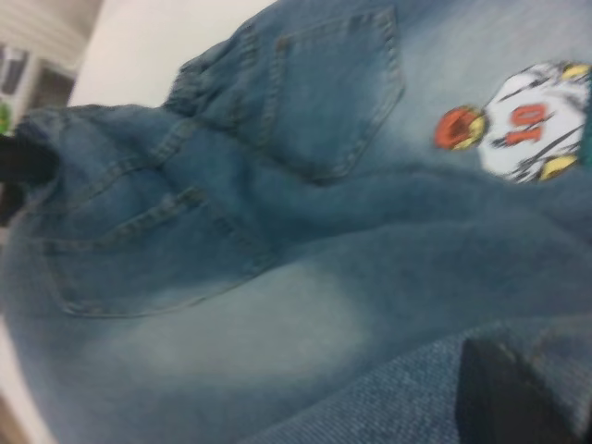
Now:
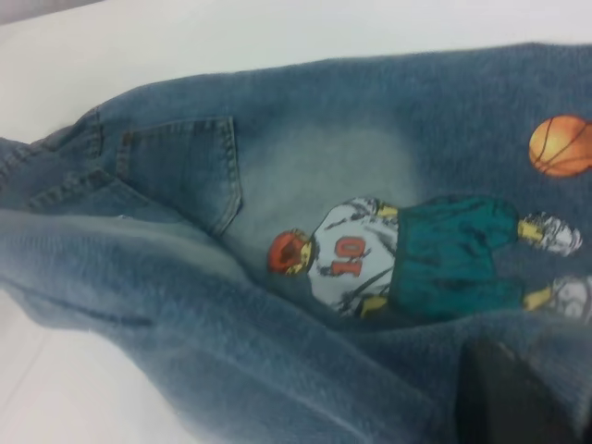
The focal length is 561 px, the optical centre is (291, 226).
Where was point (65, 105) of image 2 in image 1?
[212, 30]
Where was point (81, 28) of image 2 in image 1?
out of view
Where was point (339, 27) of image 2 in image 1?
out of view
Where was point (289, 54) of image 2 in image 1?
out of view
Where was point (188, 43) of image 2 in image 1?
out of view
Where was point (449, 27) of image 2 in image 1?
out of view
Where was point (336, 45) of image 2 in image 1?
out of view
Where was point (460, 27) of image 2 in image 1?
out of view
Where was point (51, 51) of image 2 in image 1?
out of view
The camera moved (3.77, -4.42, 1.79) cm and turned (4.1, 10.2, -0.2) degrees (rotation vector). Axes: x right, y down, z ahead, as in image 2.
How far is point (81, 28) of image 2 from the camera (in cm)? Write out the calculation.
In image 1: out of view, so can't triangulate
Depth by eye ≈ 60.2 cm
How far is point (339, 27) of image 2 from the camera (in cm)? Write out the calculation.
In image 1: out of view, so can't triangulate
Depth by eye ≈ 38.6 cm
